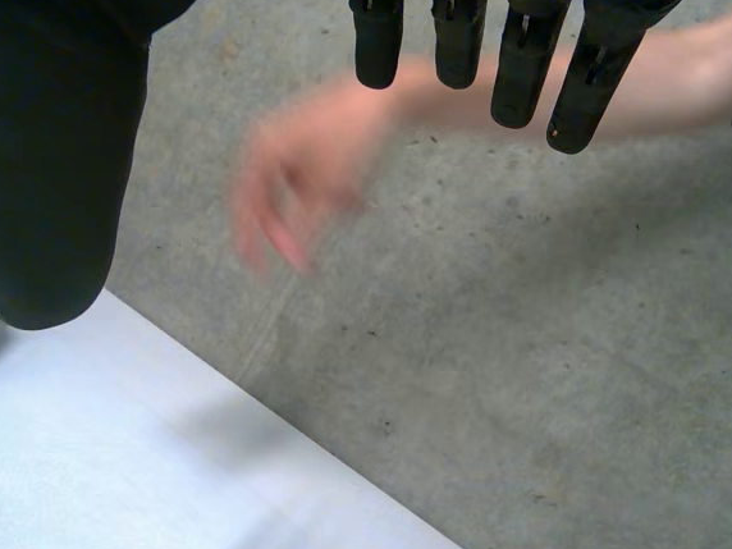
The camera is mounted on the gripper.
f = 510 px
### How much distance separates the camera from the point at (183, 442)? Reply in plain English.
The depth of the point at (183, 442) is 51.8 centimetres.

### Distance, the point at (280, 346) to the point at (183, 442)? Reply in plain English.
Between the point at (280, 346) and the point at (183, 442), the distance is 20.9 centimetres.

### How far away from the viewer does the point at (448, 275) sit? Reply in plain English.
The camera is separated from the point at (448, 275) by 64.3 centimetres.

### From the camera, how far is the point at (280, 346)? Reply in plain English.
In camera coordinates, the point at (280, 346) has a depth of 70.0 centimetres.

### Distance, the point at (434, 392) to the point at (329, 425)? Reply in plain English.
The point at (434, 392) and the point at (329, 425) sit about 15.0 centimetres from each other.

